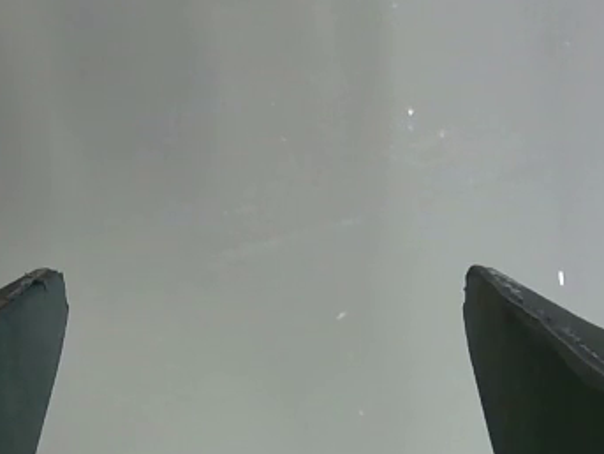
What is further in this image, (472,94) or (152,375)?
(472,94)

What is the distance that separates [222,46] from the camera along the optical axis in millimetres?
243

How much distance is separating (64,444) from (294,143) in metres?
0.141

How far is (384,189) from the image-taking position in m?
0.297

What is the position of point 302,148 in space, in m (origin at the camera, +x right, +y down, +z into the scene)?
(0.000, -0.031, 0.271)

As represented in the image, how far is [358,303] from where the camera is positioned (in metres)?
0.304

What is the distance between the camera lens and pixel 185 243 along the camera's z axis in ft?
0.832

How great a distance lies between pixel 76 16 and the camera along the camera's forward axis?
214 millimetres

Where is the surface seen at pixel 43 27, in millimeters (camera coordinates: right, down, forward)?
(-82, -63, 210)

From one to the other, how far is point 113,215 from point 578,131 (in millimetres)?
241

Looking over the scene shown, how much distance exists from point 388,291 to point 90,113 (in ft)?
0.508

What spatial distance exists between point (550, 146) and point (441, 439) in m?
0.156

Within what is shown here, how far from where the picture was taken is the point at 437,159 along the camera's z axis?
0.309 metres

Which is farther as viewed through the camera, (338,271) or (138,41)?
(338,271)

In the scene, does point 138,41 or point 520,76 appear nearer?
point 138,41

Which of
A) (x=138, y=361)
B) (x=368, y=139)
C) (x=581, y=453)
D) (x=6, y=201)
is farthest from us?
(x=368, y=139)

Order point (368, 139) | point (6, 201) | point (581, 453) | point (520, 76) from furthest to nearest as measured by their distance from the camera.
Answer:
point (520, 76) → point (368, 139) → point (6, 201) → point (581, 453)

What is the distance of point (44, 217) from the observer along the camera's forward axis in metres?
0.224

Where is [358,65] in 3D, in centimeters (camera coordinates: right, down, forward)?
(2.2, -6.5, 27.5)

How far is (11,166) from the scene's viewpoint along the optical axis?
0.704 ft

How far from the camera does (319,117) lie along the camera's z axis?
271 mm

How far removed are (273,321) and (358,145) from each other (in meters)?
0.080

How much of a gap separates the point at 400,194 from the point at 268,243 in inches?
2.63
